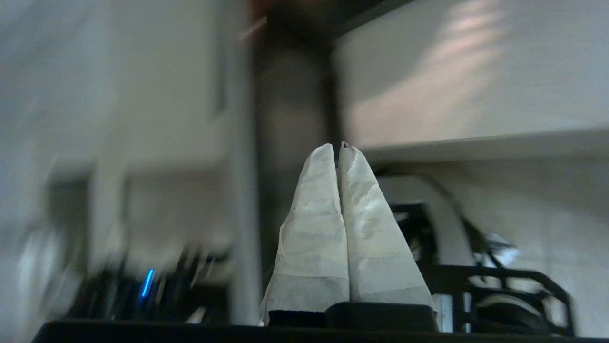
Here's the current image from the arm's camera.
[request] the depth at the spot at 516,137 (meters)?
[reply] 0.418 meters.
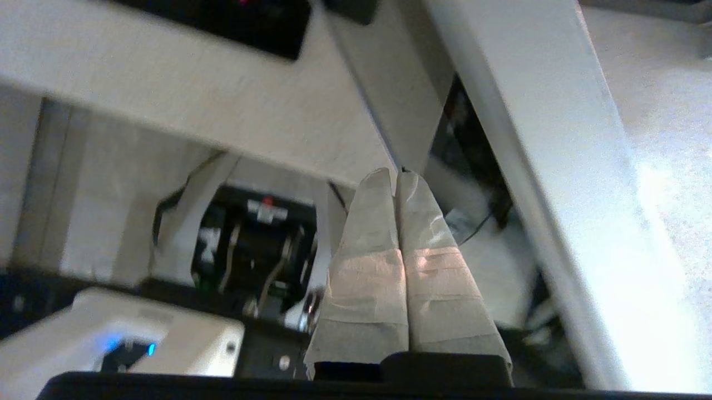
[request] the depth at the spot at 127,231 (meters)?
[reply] 1.142 meters.
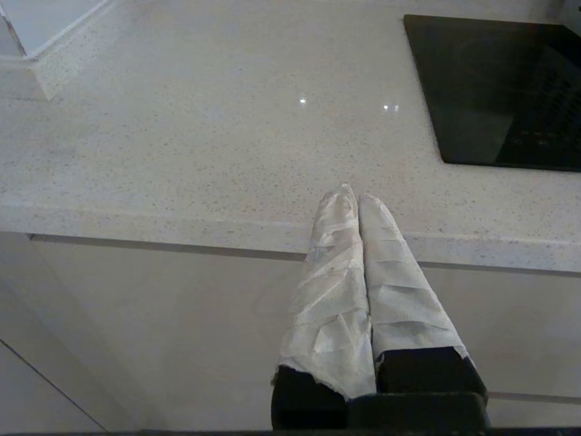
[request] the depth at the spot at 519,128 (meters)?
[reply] 0.447 meters.
